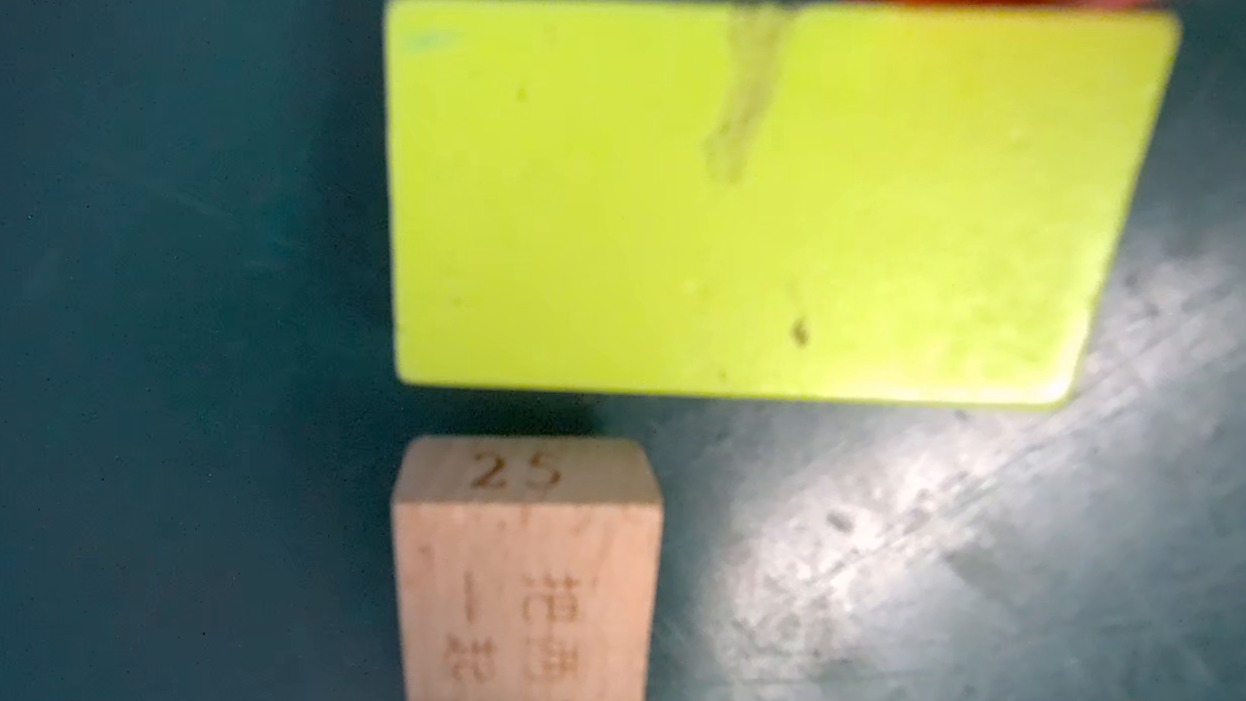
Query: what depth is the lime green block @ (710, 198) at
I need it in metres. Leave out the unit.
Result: 0.056
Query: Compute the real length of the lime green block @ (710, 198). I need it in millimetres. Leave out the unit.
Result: 59
